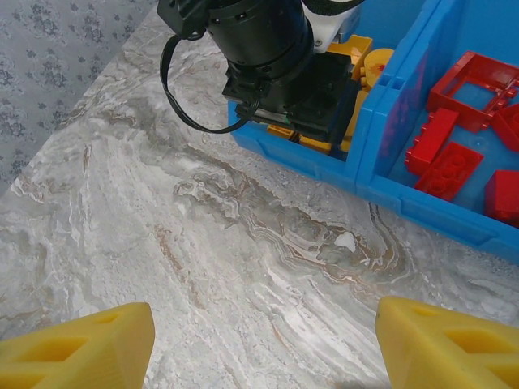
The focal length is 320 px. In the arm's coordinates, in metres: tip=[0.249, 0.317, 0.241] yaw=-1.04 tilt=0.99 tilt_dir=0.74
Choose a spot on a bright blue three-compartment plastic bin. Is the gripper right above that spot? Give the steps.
Bright blue three-compartment plastic bin: at (431, 32)
Going straight down, the gripper lands at: (340, 351)
Offset right in the picture ≈ 0.117 m
Offset up in the picture ≈ 0.226 m
Picture right, in the arm's axes = (cos(yaw), sin(yaw)) = (cos(-1.04), sin(-1.04)) = (0.506, -0.862)
Picture up, in the arm's axes = (-sin(yaw), cos(yaw)) = (0.862, 0.506)
Move = offset right · picture right + offset up · picture up = 0.117 · (0.506, -0.862) + 0.226 · (0.862, 0.506) = (0.254, 0.014) m
New position = tip + move = (0.249, 0.317) + (0.254, 0.014) = (0.503, 0.331) m
Distance to move = √(0.254² + 0.014²) = 0.254 m
Lined up (within 0.02 m)? 0.254 ≥ 0.02, so no
